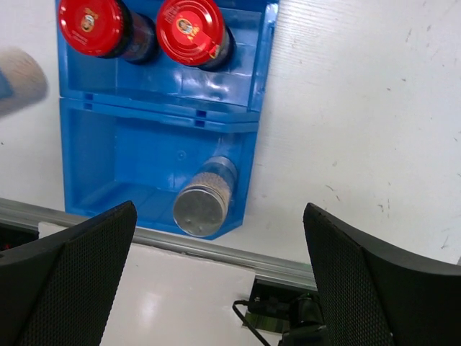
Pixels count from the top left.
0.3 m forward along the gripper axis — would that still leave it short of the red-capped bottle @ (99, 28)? No.
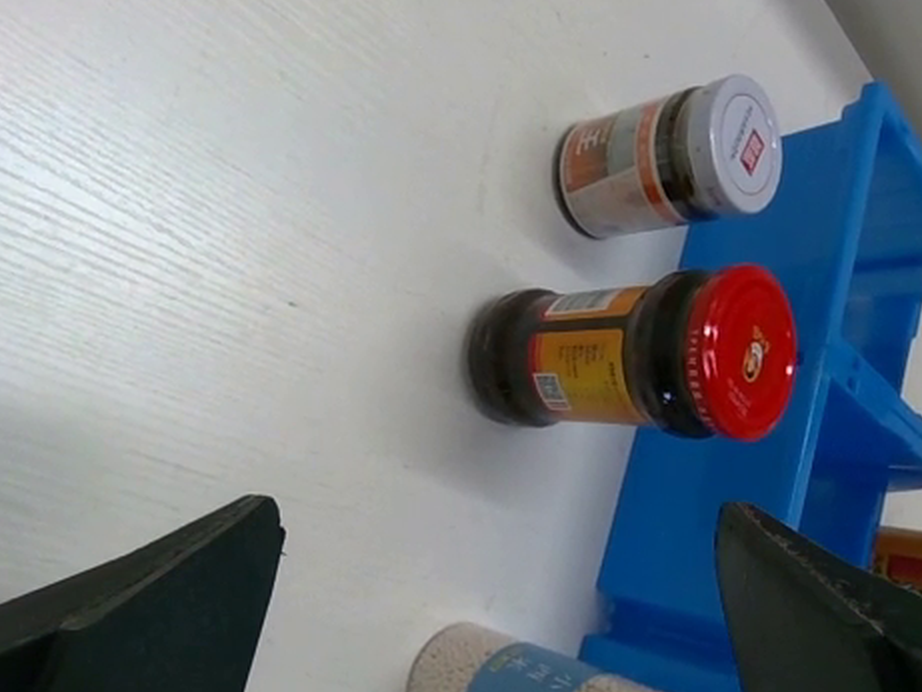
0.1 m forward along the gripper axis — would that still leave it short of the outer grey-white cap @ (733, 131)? Yes.
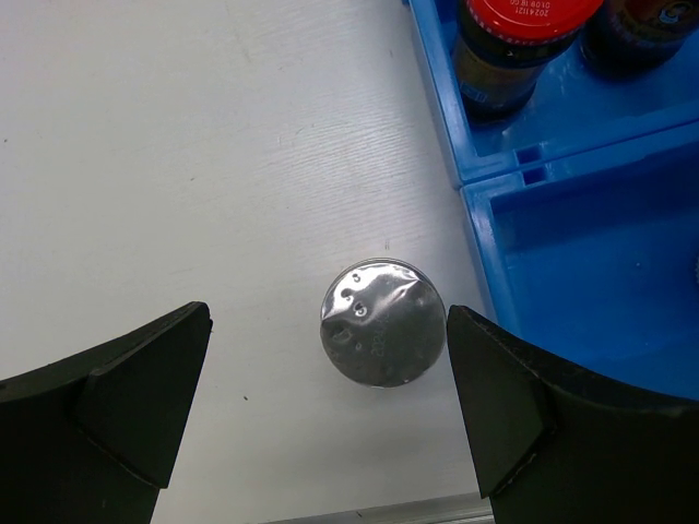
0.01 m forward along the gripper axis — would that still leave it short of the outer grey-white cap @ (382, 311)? Yes.
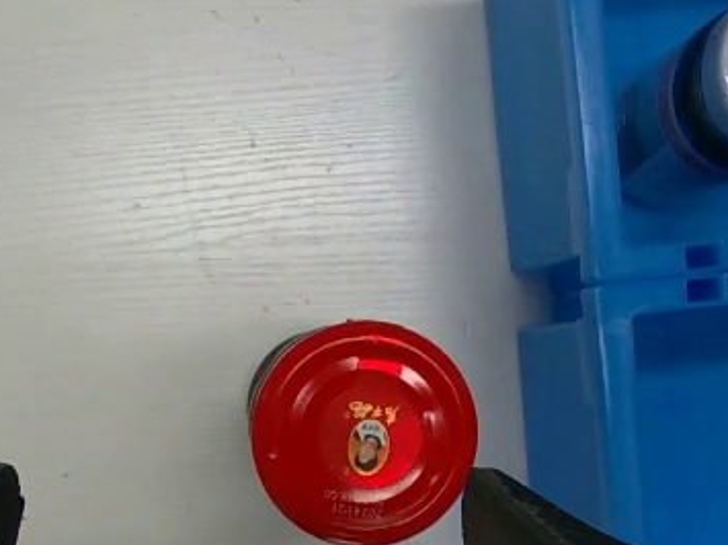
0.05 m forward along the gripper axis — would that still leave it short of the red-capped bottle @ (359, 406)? Yes.
